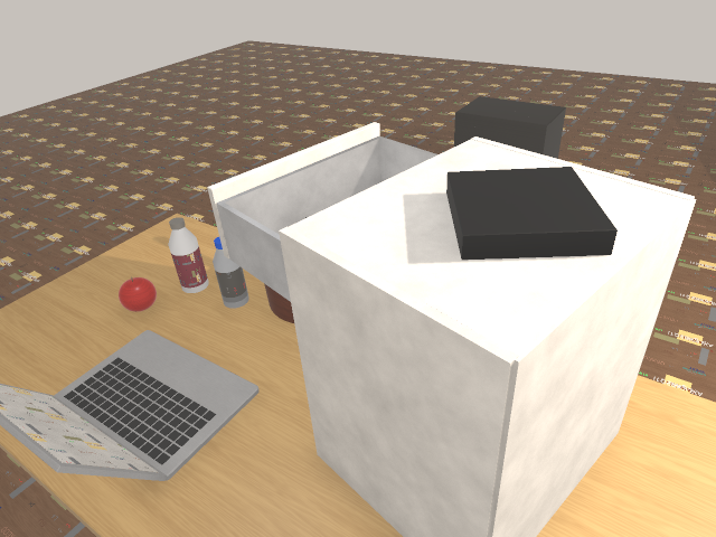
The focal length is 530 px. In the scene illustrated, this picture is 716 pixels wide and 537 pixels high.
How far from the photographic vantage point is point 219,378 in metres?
0.933

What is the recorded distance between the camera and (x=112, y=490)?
0.777 meters

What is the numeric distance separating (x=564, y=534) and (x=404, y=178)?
19.76 inches

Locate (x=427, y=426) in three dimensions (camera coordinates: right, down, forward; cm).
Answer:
(6.9, 15.7, 52.4)

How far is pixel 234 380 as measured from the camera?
927 millimetres

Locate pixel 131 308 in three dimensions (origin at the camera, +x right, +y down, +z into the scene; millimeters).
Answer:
(-469, 82, 1095)

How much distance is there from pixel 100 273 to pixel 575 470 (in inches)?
43.02

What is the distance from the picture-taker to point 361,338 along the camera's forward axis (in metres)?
0.546

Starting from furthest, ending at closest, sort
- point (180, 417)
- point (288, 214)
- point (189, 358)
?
point (189, 358), point (180, 417), point (288, 214)

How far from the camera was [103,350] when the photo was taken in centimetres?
103.2

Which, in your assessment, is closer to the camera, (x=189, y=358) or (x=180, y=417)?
(x=180, y=417)

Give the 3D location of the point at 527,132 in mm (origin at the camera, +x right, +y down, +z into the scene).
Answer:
(782, -627, 2440)

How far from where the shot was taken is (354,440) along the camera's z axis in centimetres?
67.6

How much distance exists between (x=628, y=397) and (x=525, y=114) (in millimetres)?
2019

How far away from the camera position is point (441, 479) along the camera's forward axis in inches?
21.66

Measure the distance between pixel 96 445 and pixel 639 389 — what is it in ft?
2.775

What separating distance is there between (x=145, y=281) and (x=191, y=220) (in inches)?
14.65

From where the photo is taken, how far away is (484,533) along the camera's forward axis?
0.531 m

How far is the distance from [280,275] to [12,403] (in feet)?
1.492

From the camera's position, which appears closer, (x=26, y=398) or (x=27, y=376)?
(x=26, y=398)

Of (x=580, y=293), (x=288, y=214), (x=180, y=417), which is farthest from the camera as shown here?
(x=180, y=417)

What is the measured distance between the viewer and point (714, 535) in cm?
66.9
